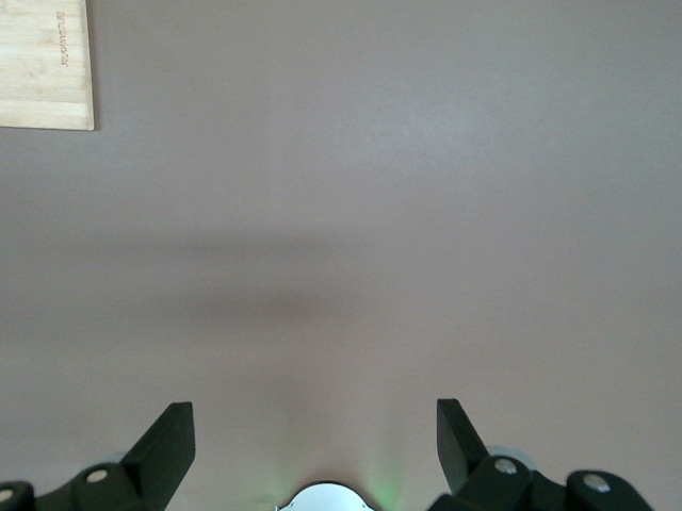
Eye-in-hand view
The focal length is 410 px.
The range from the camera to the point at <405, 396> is 26.4 inches.
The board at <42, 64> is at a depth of 23.1 inches.
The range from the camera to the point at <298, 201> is 24.3 inches.
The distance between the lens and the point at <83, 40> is 22.9 inches.
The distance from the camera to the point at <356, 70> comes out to 22.8 inches.
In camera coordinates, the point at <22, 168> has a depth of 24.4 inches.
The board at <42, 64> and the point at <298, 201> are 16.4 inches apart.
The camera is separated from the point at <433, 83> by 22.8 inches.
